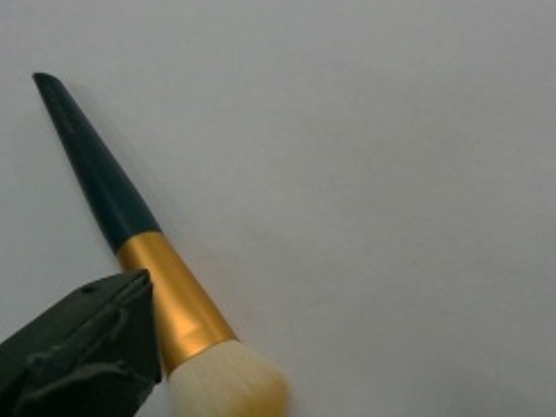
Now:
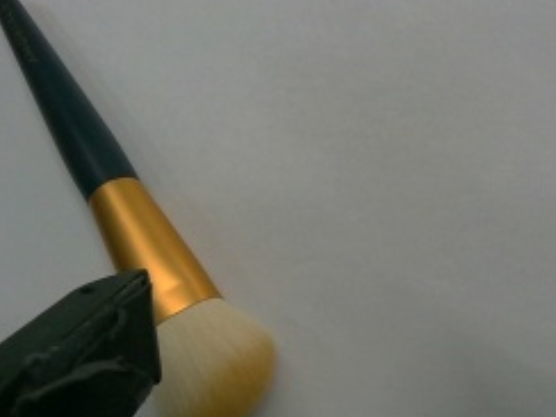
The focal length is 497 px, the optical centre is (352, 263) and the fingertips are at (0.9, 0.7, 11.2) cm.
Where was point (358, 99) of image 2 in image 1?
[362, 154]
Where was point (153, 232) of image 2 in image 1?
[175, 281]
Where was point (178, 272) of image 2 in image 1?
[197, 316]
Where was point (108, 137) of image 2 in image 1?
[135, 196]
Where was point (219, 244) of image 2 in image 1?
[236, 291]
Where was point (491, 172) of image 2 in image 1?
[488, 215]
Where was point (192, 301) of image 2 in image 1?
[211, 343]
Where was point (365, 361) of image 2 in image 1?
[374, 398]
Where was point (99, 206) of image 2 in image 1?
[125, 258]
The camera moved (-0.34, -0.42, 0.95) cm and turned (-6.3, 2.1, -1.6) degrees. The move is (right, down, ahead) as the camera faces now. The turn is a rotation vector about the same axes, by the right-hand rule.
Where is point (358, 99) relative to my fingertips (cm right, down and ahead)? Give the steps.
Same point in image 1: (362, 154)
Lens distortion: small
Without the rotation = (362, 154) rotated by (6.3, -2.1, 1.6) degrees = (348, 95)
Shift in x = 348 - 358 = -10 px
Pixels from centre = 348 - 352 = -4 px
Depth = (focal length * move right - pixels from centre * move ahead) / shift = (497 * (-0.34) - (-4) * 0.95) / (-10) = (-168.98 - (-3.8)) / (-10) = -165.18 / (-10) = 16.5 cm
Right of the camera = (x - centre x) * depth / focal length = (358 - 352) * 16.5 / 497 = 0.2 cm
Down from the camera = (y - centre y) * depth / focal length = (99 - 263) * 16.5 / 497 = -5.4 cm
From the fingertips = (right, down, depth) - fingertips = (0.2, -5.4, 16.5) - (0.9, 0.7, 11.2) = (-0.7, -6.1, 5.3) cm
Would the fingertips close on that exact spot? no
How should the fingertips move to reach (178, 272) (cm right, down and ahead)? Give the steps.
Same point in image 1: (197, 316)
Lens distortion: small
Without the rotation = (197, 316) rotated by (6.3, -2.1, 1.6) degrees = (177, 257)
Shift in y = 257 - 272 = -15 px
Pixels from centre = 257 - 263 = -6 px
Depth = (focal length * move down - pixels from centre * move ahead) / shift = (497 * (-0.42) - (-6) * 0.95) / (-15) = (-208.74 - (-5.7)) / (-15) = -203.04 / (-15) = 13.5 cm
Right of the camera = (x - centre x) * depth / focal length = (178 - 352) * 13.5 / 497 = -4.7 cm
Down from the camera = (y - centre y) * depth / focal length = (272 - 263) * 13.5 / 497 = 0.2 cm
From the fingertips = (right, down, depth) - fingertips = (-4.7, 0.2, 13.5) - (0.9, 0.7, 11.2) = (-5.6, -0.5, 2.3) cm
Would the fingertips close on that exact spot? no
